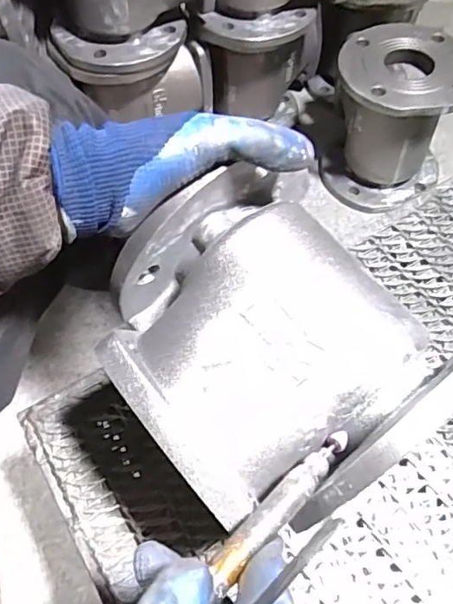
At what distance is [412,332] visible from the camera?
32.8cm

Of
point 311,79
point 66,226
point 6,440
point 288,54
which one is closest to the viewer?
point 66,226

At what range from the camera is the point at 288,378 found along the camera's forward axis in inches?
12.18

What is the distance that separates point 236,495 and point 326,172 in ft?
2.132

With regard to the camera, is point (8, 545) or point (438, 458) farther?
point (8, 545)

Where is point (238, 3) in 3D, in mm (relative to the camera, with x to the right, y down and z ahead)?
(15, -389, 704)

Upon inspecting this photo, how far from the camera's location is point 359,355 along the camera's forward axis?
1.020ft

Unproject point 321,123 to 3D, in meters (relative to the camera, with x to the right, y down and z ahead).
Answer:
(0.164, -0.307, 0.937)

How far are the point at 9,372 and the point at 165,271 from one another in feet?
0.490

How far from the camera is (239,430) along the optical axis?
30.4 cm

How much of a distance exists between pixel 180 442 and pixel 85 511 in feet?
0.549

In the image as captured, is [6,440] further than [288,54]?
No

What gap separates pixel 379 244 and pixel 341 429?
0.904 ft

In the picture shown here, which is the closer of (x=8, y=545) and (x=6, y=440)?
(x=8, y=545)

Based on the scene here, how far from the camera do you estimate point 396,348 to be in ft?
1.040

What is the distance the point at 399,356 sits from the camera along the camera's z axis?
316 millimetres

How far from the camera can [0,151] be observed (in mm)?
268

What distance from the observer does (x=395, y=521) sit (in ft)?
1.357

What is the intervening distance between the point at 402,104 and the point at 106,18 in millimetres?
378

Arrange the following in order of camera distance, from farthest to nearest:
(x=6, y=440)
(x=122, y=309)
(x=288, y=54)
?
1. (x=288, y=54)
2. (x=6, y=440)
3. (x=122, y=309)

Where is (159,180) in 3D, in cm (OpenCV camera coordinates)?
(-3.7, -6.7, 30.3)

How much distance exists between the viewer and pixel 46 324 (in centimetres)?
73.6

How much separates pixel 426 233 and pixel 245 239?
284mm
